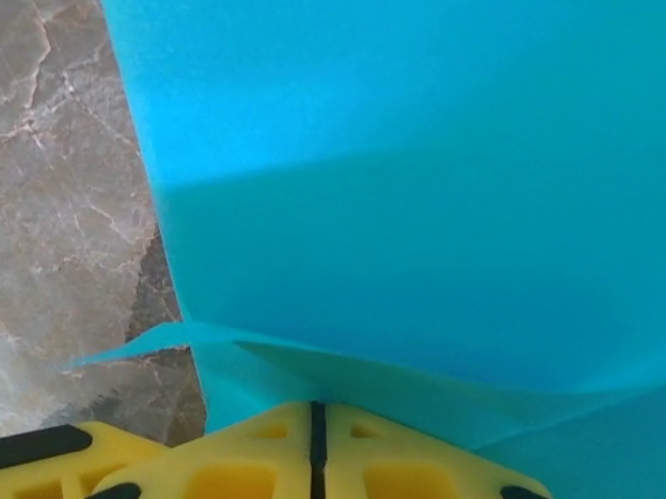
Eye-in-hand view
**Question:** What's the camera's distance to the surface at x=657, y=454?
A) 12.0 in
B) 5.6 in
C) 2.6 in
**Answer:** C)

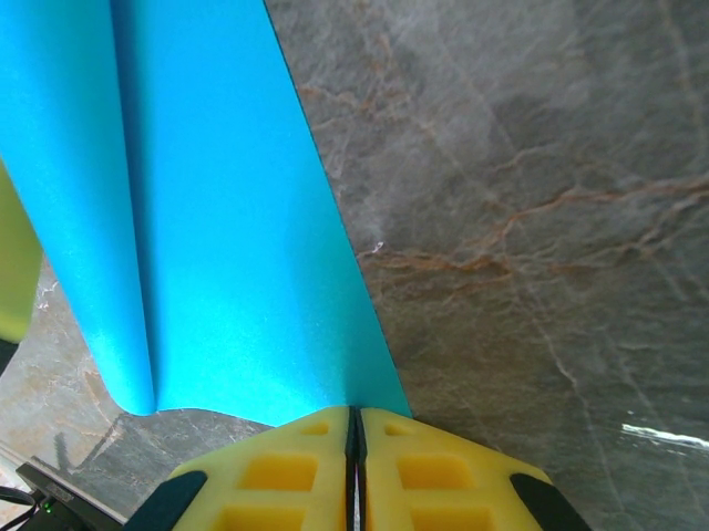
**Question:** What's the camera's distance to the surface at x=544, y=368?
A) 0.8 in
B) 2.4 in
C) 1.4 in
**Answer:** B)

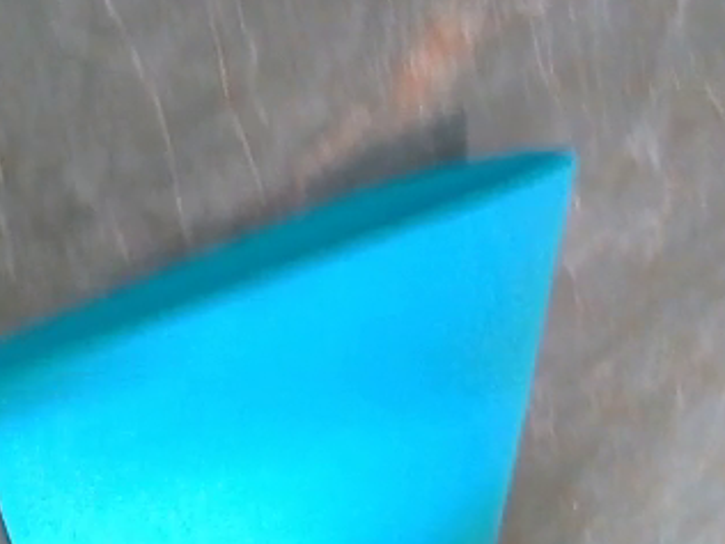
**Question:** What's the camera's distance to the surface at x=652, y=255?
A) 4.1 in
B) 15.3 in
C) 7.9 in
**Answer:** C)

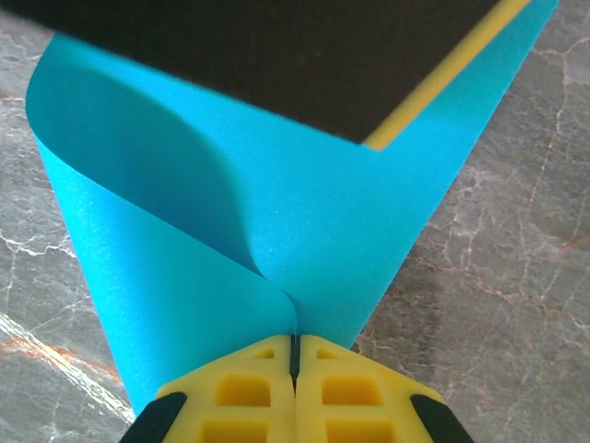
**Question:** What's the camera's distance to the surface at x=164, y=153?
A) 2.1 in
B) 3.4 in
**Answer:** B)

